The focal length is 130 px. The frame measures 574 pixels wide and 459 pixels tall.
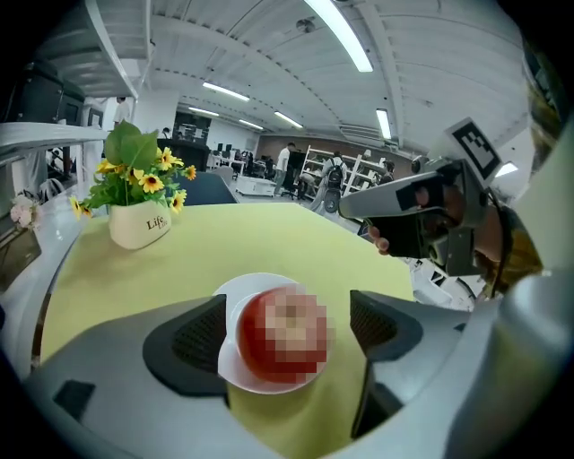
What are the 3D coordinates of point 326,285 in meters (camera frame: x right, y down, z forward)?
(0.069, 0.104, 0.233)

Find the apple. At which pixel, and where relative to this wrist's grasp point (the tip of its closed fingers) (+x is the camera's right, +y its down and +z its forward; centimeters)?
(282, 333), offset (-1.2, 1.7, -3.3)

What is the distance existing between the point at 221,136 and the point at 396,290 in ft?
21.882

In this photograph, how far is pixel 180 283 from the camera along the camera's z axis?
15.1 centimetres

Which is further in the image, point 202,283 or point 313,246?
point 313,246

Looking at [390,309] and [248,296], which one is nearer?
[390,309]

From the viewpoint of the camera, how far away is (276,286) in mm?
191

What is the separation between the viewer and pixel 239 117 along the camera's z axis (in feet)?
14.307

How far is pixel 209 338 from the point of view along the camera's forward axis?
74 mm

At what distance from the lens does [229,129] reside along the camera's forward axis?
463.1cm

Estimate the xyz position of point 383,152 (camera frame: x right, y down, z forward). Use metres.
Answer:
(2.870, -2.304, 3.291)

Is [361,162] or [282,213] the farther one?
[361,162]

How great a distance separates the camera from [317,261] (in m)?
0.297

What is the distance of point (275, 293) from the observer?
110mm

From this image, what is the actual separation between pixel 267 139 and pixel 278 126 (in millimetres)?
710

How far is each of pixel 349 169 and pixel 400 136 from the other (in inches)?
69.62

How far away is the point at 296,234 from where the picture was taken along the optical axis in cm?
39.3

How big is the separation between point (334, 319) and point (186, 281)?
21.9 cm

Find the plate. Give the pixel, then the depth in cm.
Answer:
(261, 285), 18.7 cm
